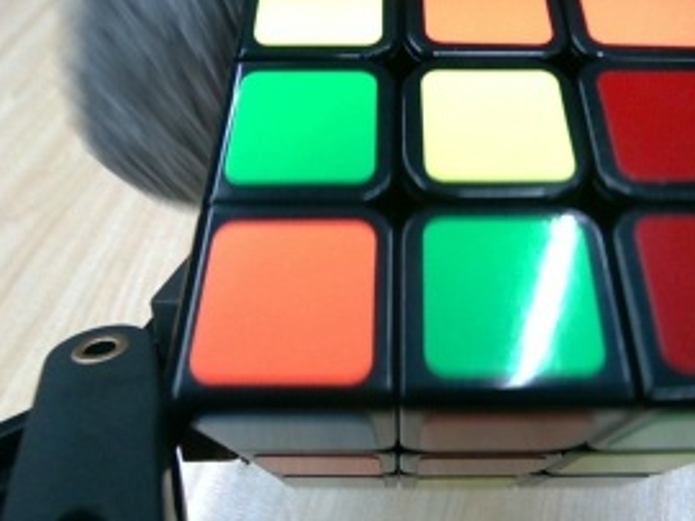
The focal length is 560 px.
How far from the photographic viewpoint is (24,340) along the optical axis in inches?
8.94

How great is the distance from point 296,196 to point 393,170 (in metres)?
0.01

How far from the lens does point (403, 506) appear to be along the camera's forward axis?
160 millimetres

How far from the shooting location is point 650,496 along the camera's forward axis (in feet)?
0.47

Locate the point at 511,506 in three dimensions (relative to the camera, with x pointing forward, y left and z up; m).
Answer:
(0.152, -0.046, -0.069)

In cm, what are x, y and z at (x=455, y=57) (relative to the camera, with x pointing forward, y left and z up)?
(7.8, -1.5, 2.9)

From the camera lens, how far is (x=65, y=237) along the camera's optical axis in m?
0.25

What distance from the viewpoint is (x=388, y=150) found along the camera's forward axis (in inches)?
2.81

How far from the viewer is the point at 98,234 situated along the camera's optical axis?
0.818ft

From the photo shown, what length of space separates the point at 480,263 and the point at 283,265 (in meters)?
0.02

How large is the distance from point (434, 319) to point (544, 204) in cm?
2.1

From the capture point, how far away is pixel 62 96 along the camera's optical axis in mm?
311

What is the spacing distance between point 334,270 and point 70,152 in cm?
26.0

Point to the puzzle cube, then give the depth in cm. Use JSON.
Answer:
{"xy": [498, 188], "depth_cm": 6.7}

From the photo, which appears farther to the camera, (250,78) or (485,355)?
(250,78)

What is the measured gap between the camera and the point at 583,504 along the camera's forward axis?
0.15 metres

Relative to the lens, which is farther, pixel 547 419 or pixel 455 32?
pixel 455 32

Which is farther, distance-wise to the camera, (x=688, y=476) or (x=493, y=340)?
(x=688, y=476)
